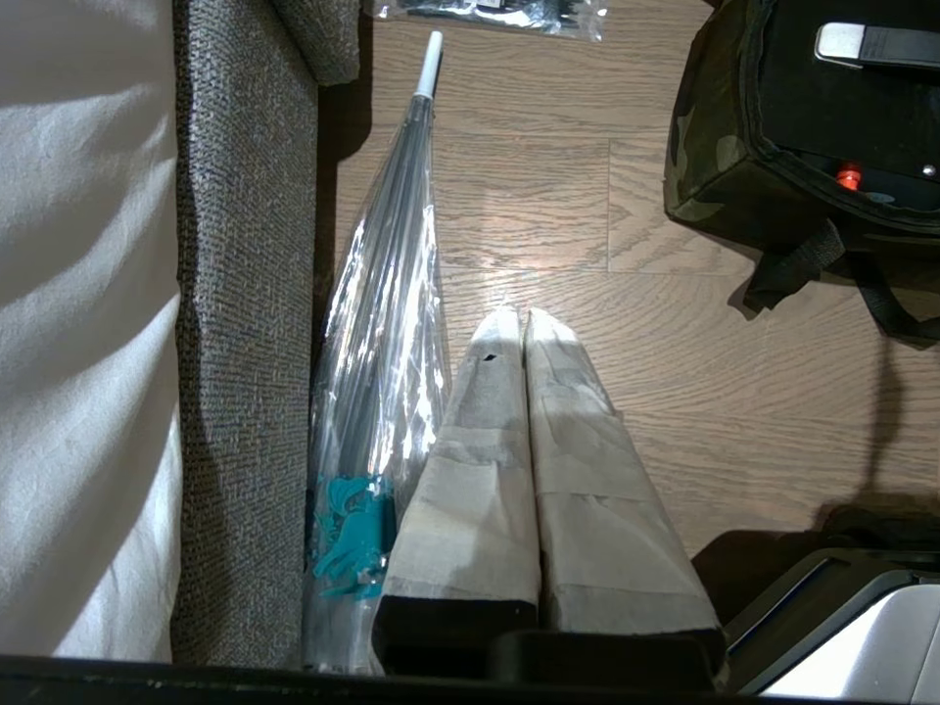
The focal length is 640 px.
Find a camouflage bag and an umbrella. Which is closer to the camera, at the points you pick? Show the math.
Camouflage bag: pixel (753, 194), depth ≈ 50.5 cm
Umbrella: pixel (378, 388), depth ≈ 55.6 cm
Comparison: 50.5 < 55.6
Closer to the camera: camouflage bag
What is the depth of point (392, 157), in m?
0.604
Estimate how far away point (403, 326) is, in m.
0.586
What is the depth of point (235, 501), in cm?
34.4
